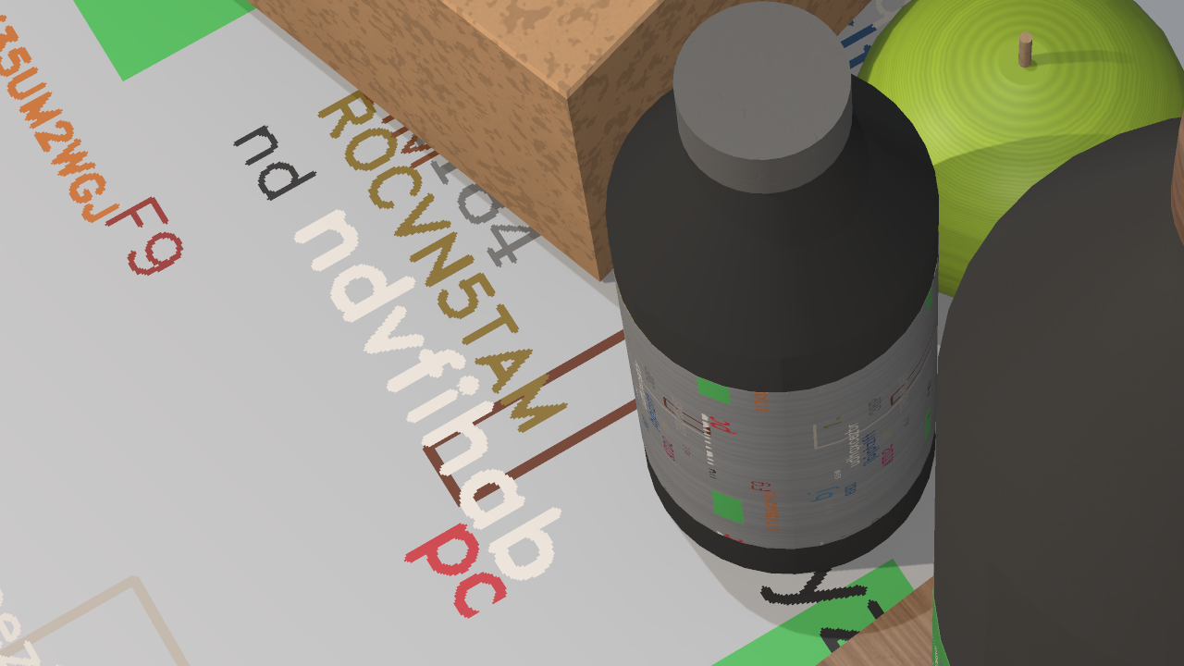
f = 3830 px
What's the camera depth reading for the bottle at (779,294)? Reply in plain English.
Roughly 66.8 cm from the viewpoint.
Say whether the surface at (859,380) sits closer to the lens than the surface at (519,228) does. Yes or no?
yes
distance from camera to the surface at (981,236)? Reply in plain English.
75.2 cm, roughly.
